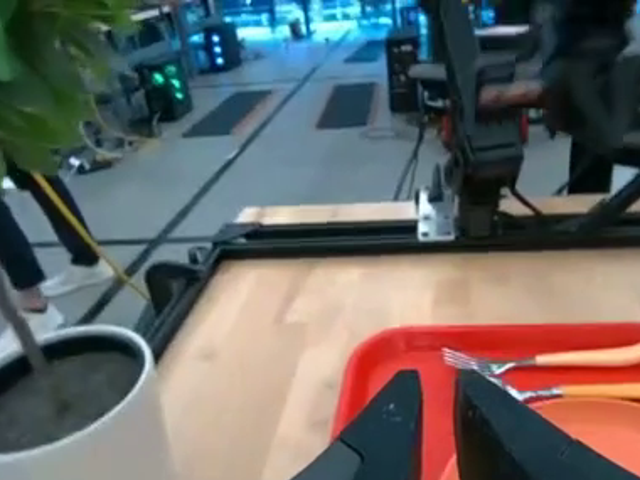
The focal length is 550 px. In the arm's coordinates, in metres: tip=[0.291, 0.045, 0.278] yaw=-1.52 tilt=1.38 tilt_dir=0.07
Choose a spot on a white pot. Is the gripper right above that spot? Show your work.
White pot: pixel (108, 464)
Spot straight below the gripper: below the image
Gap right in the image ≈ -0.205 m
Gap up in the image ≈ 0.163 m
Image right, in the arm's axes = (cos(yaw), sin(yaw)) = (cos(-1.52), sin(-1.52)) = (0.051, -0.999)
Image up, in the arm's axes = (-sin(yaw), cos(yaw)) = (0.999, 0.051)
Move = gap right × image right + gap up × image up = -0.205 × (0.051, -0.999) + 0.163 × (0.999, 0.051) = (0.152, 0.213) m
New position = tip + move = (0.291, 0.045) + (0.152, 0.213) = (0.443, 0.258) m
Distance to move = √(0.152² + 0.213²) = 0.262 m
Lined up (within 0.02 m)? 0.262 ≥ 0.02, so no
